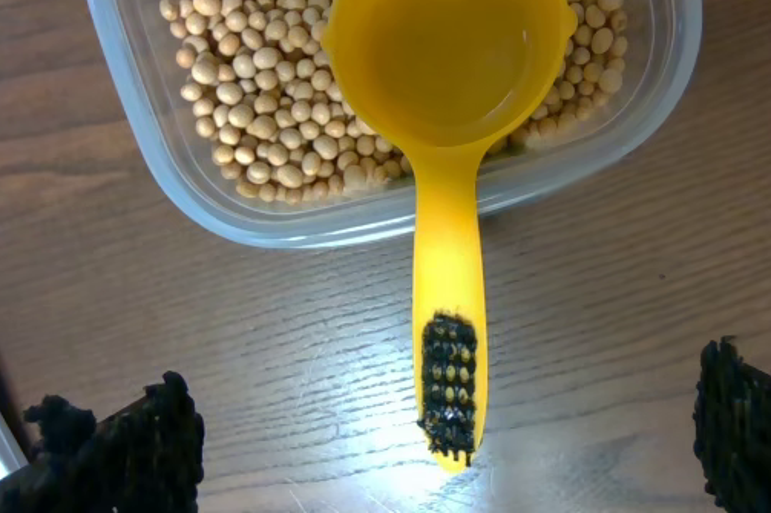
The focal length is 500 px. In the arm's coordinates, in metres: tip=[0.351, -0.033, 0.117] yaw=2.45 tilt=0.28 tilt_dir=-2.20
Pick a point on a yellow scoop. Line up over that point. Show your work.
Yellow scoop: pixel (448, 32)
Going straight down, the gripper lands at: (435, 332)
Error right in the image ≈ 0.003 m
Error up in the image ≈ 0.086 m
Image right, in the arm's axes = (cos(yaw), sin(yaw)) = (cos(2.45), sin(2.45)) = (-0.770, 0.638)
Image up, in the arm's axes = (-sin(yaw), cos(yaw)) = (-0.638, -0.770)
Move = error right × image right + error up × image up = 0.003 × (-0.770, 0.638) + 0.086 × (-0.638, -0.770) = (-0.057, -0.064) m
New position = tip + move = (0.351, -0.033) + (-0.057, -0.064) = (0.294, -0.097) m
Length of the move = √((-0.057)² + (-0.064)²) = 0.086 m
Lined up to begin with (within 0.02 m)? 0.086 ≥ 0.02, so no
